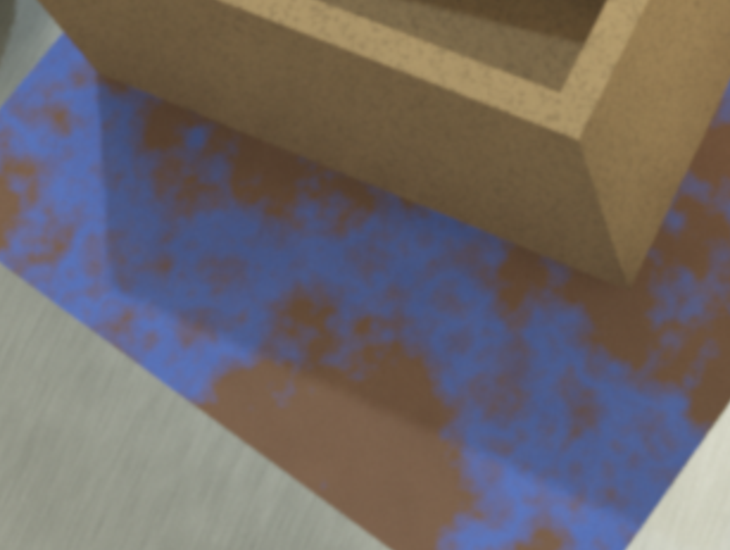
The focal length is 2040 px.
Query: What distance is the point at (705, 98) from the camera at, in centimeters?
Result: 62.5
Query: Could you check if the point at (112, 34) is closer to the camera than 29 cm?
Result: No.
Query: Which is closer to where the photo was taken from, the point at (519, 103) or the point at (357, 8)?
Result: point at (519, 103)
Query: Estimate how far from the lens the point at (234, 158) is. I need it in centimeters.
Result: 67.7
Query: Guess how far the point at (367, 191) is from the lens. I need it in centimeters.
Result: 66.2
